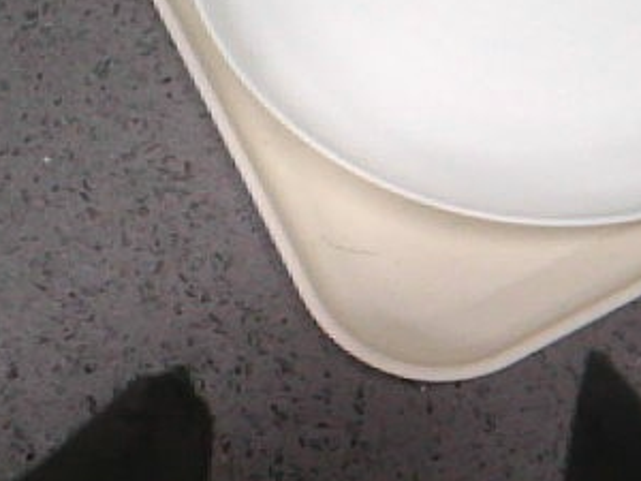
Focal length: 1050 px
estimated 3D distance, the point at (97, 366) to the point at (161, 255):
30 millimeters
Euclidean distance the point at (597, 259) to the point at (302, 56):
90 millimeters
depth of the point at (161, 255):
253 millimeters
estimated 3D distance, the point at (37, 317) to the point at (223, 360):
45 millimeters
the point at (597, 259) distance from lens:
244 millimeters
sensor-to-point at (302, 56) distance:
266 millimeters
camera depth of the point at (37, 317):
250 millimeters
